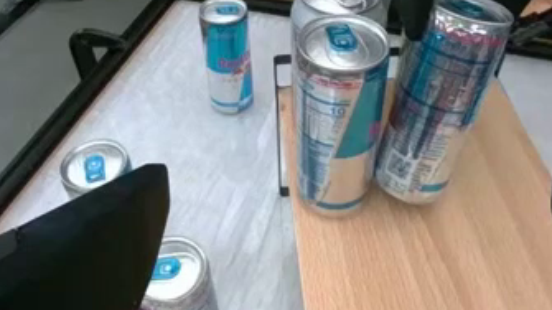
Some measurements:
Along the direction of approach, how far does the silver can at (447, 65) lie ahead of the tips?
Roughly 18.7 centimetres

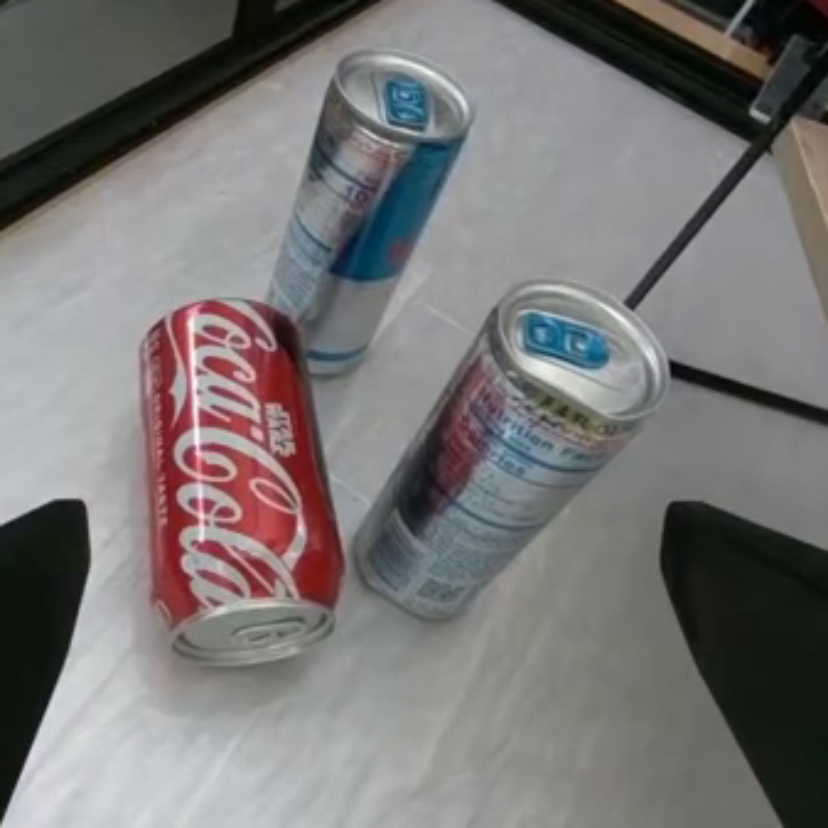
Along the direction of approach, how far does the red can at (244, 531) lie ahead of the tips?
Roughly 11.5 centimetres

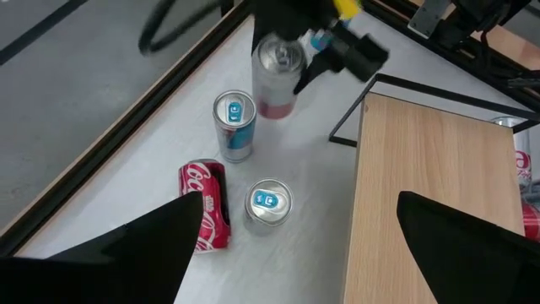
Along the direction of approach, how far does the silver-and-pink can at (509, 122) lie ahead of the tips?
Roughly 24.4 centimetres

